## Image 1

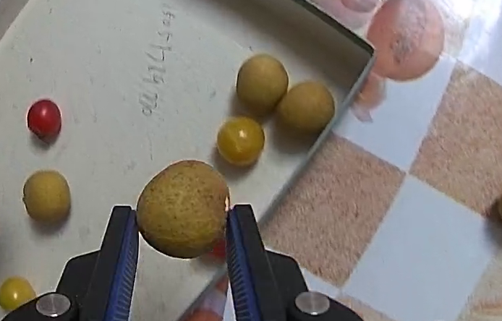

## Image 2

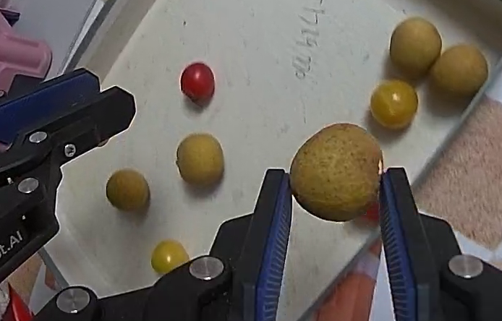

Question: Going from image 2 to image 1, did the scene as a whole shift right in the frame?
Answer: no

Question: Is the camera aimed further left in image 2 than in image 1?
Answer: yes

